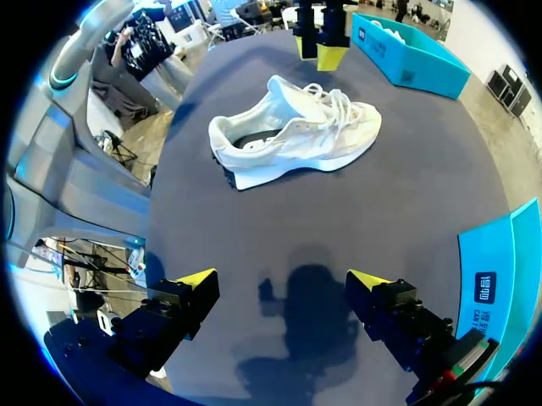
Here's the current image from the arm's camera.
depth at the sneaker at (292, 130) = 20.4 centimetres
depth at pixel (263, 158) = 22.9 centimetres
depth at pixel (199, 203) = 31.0 centimetres
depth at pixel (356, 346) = 19.9 centimetres
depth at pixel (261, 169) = 26.3 centimetres
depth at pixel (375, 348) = 19.1 centimetres
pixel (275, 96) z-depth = 22.7 centimetres
